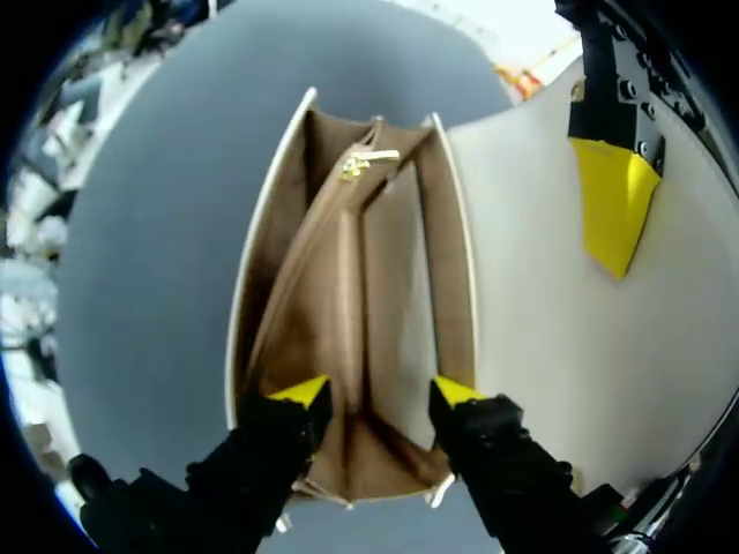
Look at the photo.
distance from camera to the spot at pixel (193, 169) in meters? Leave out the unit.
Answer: 0.155
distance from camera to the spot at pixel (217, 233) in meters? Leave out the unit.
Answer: 0.163
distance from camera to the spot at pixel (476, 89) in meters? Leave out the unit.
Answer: 0.340
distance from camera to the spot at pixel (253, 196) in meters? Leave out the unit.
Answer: 0.177
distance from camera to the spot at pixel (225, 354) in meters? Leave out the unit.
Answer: 0.156
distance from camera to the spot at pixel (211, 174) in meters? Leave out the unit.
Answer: 0.163
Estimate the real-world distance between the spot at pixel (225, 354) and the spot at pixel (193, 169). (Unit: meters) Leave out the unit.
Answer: 0.167
